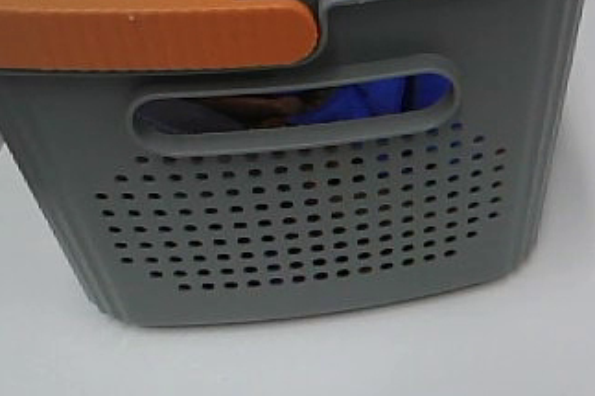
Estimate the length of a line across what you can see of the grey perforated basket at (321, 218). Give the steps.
Real size ≈ 24.1 cm
Opposite edges: (65, 250), (581, 9)
Size in the image = √((581 - 65)² + (250 - 9)²) = 570 px
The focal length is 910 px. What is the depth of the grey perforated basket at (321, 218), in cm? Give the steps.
Depth = focal length · real size / size in the image = 910 · 24.1 / 570 = 38.5 cm
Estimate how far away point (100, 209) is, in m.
0.371
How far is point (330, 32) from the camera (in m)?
0.309
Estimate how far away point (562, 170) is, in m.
0.523
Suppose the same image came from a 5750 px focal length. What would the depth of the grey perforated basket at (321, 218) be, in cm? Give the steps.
Depth = focal length · real size / size in the image = 5750 · 24.1 / 570 = 243.1 cm
